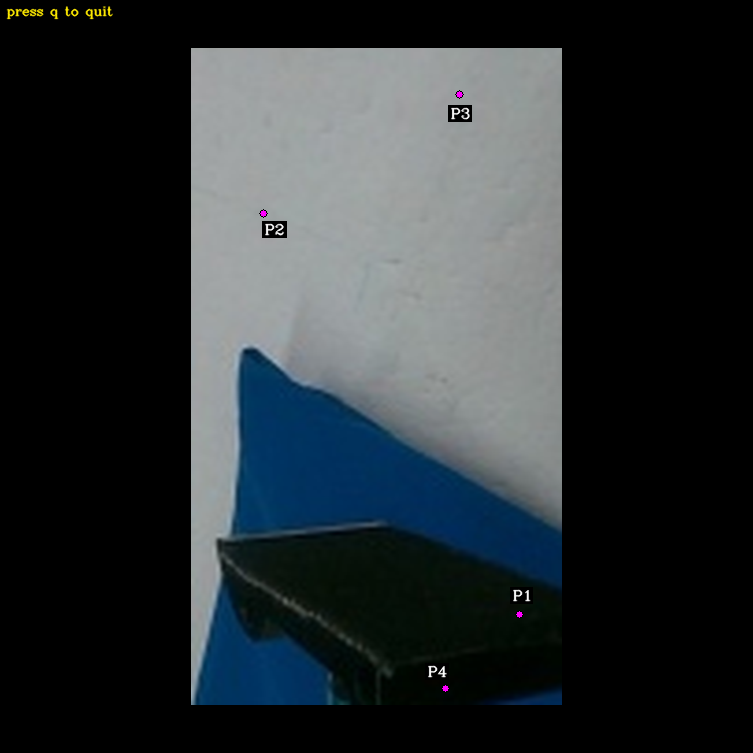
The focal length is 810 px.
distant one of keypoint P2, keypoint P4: keypoint P2
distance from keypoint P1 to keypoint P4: 11 millimeters
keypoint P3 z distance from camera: 184 millimeters
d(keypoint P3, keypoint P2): 67 millimeters
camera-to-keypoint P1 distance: 79 millimeters
